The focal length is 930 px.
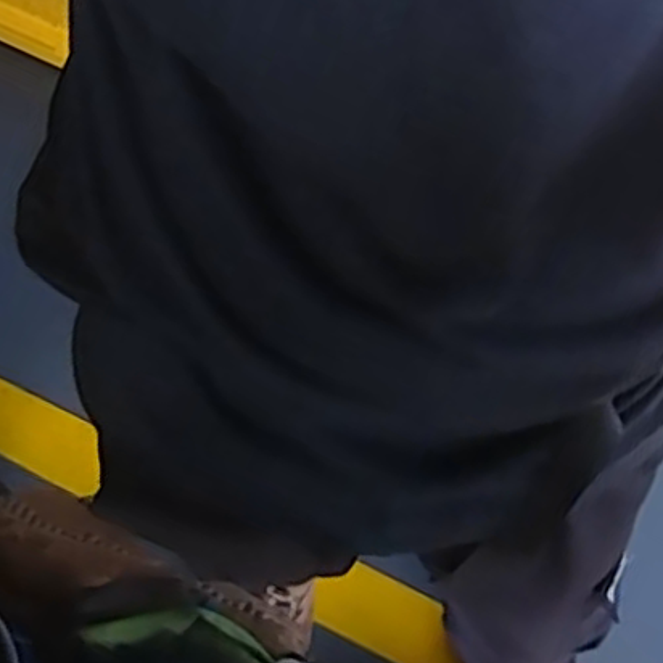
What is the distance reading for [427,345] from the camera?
0.321 m

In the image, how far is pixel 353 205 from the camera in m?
0.294

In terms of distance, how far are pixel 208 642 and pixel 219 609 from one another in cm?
1.9

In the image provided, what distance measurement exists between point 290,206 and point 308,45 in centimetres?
8.2

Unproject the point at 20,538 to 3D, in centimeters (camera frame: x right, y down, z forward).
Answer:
(-16.0, 10.6, 47.1)

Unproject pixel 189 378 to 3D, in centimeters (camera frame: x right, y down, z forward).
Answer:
(-6.3, 2.1, 40.4)

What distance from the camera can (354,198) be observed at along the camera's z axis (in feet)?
0.955

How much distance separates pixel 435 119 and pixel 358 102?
22 mm

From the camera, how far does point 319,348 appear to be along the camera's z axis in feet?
1.156

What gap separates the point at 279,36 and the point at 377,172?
55 mm

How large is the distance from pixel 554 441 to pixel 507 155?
19.9 cm

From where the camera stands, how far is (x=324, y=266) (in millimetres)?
319

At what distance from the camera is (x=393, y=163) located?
0.872ft

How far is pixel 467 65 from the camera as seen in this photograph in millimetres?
222

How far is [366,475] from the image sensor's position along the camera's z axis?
0.408 meters

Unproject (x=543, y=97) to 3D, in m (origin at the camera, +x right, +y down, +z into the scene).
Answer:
(0.051, -0.056, 0.223)

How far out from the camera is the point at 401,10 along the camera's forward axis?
21.7cm
